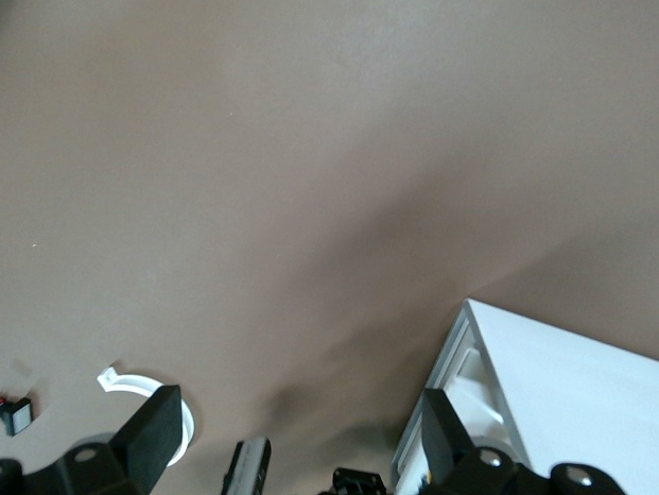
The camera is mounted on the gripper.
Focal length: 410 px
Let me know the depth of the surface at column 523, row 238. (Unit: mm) About 443 mm.
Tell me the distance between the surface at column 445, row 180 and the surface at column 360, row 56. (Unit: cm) About 15.1 cm.
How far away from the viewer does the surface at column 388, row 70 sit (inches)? About 15.8 in.
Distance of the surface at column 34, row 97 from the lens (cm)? About 46.1 cm.
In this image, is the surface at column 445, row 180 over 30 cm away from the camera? Yep.
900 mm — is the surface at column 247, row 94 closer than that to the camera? Yep.
